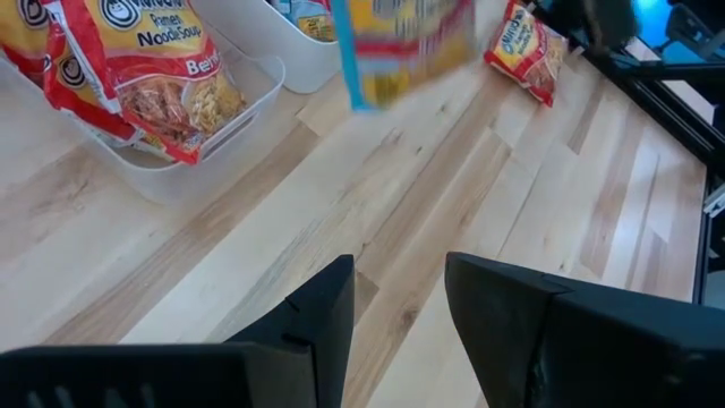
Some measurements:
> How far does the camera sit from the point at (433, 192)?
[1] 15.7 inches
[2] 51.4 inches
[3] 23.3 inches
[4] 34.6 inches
[1]
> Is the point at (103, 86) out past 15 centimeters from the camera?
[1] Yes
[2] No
[1]
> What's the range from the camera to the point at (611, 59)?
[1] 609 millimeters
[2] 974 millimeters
[1]
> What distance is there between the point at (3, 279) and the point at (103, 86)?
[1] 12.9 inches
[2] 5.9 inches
[2]
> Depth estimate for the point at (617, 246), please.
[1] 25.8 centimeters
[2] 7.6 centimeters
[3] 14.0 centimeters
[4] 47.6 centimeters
[4]
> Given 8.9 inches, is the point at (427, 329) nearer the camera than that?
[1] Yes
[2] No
[2]
